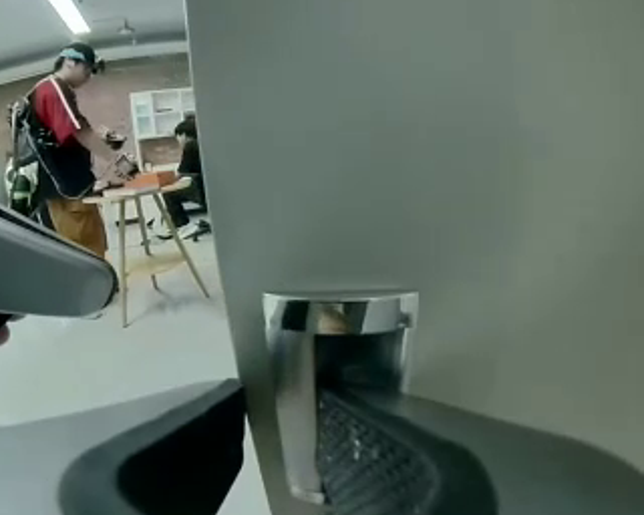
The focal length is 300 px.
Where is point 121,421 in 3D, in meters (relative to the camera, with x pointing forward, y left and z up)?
(0.065, 0.050, -0.044)

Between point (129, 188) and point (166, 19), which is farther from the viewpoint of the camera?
point (166, 19)

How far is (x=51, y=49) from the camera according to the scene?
2.614 metres

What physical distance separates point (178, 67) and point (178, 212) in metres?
2.251

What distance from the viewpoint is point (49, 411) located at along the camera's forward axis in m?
1.111

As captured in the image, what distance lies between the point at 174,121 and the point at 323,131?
4.544 metres

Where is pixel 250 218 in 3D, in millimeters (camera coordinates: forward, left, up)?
(90, 22, 12)

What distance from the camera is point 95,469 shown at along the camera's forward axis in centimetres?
4.3

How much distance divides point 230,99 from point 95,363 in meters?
1.951

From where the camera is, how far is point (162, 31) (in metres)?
3.267

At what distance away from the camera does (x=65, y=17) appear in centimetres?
203.6

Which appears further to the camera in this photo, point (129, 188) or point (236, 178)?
point (129, 188)

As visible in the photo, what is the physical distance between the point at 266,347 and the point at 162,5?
439.3cm

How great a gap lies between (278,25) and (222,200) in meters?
0.055

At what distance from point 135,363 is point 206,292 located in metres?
0.642

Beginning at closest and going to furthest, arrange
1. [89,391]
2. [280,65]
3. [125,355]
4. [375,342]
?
[280,65], [375,342], [89,391], [125,355]

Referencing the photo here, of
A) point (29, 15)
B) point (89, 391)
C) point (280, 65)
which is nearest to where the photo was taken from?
point (280, 65)

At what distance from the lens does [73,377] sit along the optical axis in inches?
51.98

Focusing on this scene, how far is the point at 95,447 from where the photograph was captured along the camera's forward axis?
50 mm

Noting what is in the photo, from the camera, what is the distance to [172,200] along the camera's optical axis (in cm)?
317.3

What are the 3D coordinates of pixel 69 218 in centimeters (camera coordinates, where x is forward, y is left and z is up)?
(147.6, 154.0, 21.6)

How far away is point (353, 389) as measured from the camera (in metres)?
0.099

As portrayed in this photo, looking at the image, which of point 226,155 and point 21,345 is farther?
point 21,345
